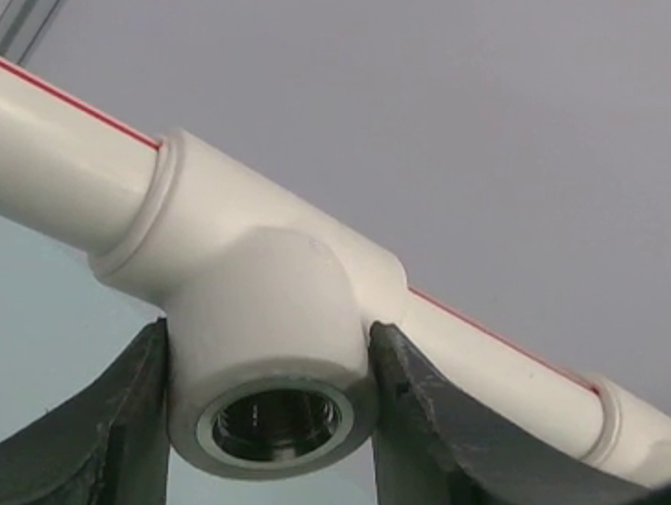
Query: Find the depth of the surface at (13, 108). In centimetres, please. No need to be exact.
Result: 12
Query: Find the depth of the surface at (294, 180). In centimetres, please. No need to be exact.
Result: 67
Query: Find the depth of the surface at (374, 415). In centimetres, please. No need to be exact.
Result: 14
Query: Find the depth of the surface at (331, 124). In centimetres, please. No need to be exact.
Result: 65
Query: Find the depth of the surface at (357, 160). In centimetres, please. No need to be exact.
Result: 66
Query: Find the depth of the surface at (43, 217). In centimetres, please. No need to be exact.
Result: 13
